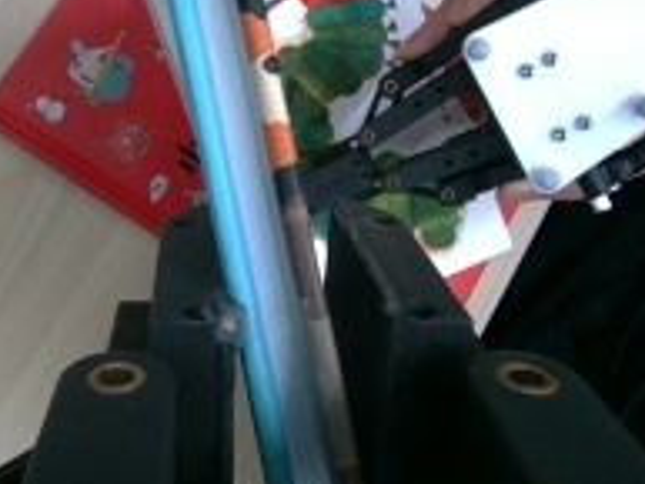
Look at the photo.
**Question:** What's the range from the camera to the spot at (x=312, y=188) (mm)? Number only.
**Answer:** 309

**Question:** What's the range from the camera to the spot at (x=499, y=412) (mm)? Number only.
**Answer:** 70

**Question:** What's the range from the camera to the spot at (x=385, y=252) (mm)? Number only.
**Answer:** 95

